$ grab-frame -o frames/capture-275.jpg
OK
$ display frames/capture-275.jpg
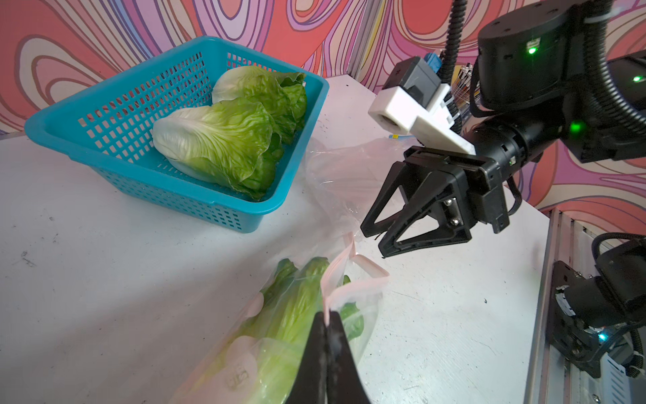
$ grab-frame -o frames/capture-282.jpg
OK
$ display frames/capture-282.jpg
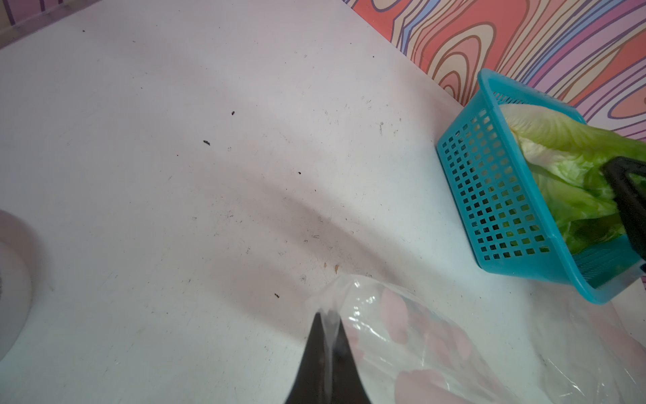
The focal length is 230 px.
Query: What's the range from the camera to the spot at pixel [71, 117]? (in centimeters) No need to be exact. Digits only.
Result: 17
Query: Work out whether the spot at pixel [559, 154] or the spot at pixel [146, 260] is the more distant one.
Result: spot at pixel [559, 154]
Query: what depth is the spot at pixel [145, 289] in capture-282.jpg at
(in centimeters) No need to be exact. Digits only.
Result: 15
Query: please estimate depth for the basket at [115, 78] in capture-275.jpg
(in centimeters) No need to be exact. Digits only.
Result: 29
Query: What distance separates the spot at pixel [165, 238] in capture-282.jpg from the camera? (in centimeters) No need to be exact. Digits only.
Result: 17
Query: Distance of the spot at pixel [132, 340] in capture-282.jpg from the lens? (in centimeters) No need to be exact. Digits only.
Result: 14
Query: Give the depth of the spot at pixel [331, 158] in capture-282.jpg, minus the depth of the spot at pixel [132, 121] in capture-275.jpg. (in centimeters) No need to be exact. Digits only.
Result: -6
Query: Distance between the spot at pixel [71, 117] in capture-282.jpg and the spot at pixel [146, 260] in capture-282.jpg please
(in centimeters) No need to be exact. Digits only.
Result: 12
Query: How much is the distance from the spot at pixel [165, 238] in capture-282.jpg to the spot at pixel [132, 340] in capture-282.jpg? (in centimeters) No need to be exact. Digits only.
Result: 6
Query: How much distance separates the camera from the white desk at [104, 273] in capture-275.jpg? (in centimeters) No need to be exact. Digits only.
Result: 25
